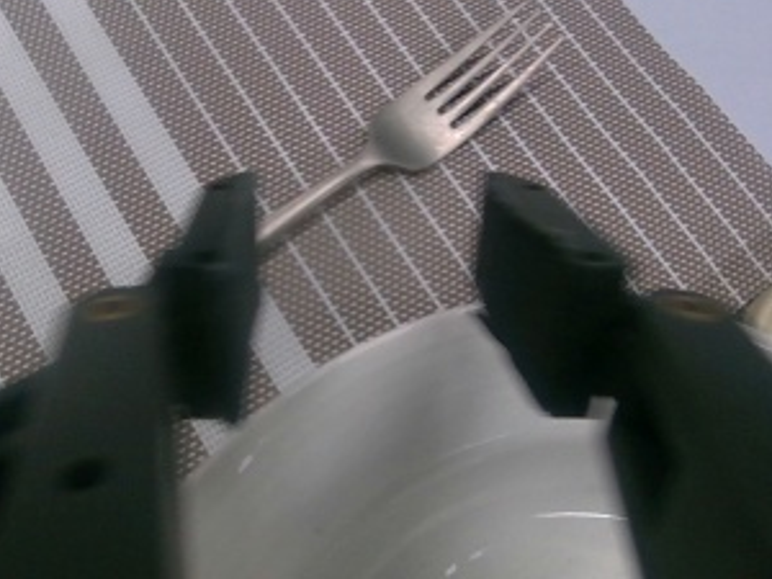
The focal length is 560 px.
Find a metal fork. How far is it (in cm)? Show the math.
Location: (428, 119)
Edge pixels: (384, 104), (430, 166)
Apparent size = √((430 − 384)² + (166 − 104)²) = 77 px
Real size ≈ 2.3 cm
Distance = focal length × real size ÷ apparent size = 560 × 2.3 ÷ 77 = 16.7 cm
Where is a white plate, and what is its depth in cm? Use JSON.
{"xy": [395, 464], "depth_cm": 11.1}
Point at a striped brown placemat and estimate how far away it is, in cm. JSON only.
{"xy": [21, 129], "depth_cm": 15.1}
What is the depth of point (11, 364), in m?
0.135
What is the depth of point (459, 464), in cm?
11.5
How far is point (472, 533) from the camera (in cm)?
12.5
